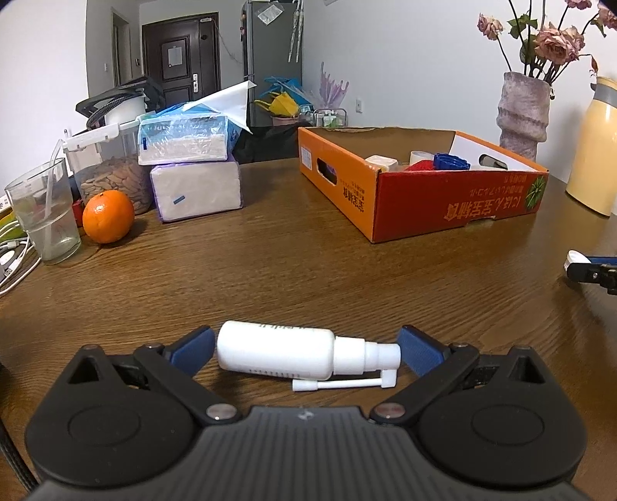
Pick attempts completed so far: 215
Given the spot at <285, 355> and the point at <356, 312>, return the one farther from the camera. The point at <356, 312>.
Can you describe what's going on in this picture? A black gripper with blue pads is around a white plastic bottle-like item on a wooden table, with a cardboard box, a vase of flowers, a fruit, a glass and packs of tissues further back.
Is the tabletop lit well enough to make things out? Yes, the tabletop is evenly lit and the things on it are easy to see.
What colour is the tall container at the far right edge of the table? Pale yellow
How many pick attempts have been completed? So far, 215 pick attempts have been completed.
